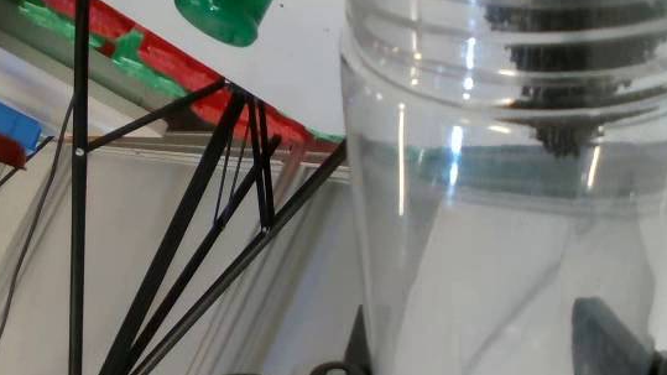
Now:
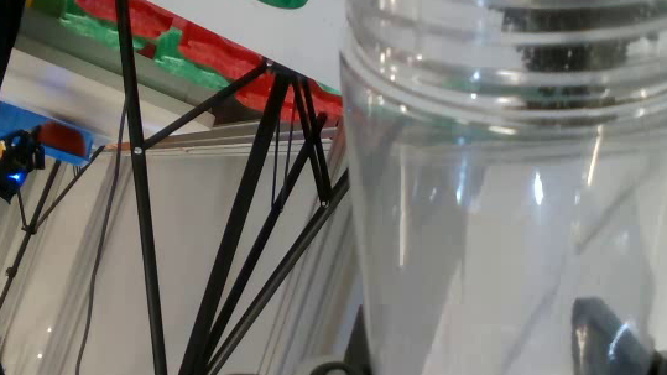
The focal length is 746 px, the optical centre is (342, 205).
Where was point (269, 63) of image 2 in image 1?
[226, 81]
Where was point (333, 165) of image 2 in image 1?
[281, 189]
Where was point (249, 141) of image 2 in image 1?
[200, 152]
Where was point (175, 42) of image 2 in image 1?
[134, 45]
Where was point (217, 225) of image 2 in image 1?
[158, 232]
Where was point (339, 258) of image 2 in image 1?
[276, 282]
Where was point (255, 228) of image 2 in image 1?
[194, 242]
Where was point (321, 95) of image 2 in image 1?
[276, 118]
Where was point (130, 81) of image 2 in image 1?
[81, 80]
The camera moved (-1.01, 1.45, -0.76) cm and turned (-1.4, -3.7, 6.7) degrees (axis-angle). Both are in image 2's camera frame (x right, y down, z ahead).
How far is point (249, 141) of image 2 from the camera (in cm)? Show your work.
Same point in image 1: (200, 152)
Lens distortion: small
With the camera's turn undone = (200, 152) rotated by (1.4, 3.7, -6.7) degrees = (243, 148)
Parallax in y = 148 - 141 = 7 px, too small to triangulate
Depth ≈ 156.2 cm
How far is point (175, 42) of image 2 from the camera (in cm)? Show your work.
Same point in image 1: (134, 45)
Lens distortion: small
With the camera's turn undone = (134, 45) rotated by (1.4, 3.7, -6.7) degrees = (166, 51)
Parallax in x = 166 - 175 = -9 px, too small to triangulate
Depth ≈ 107.0 cm
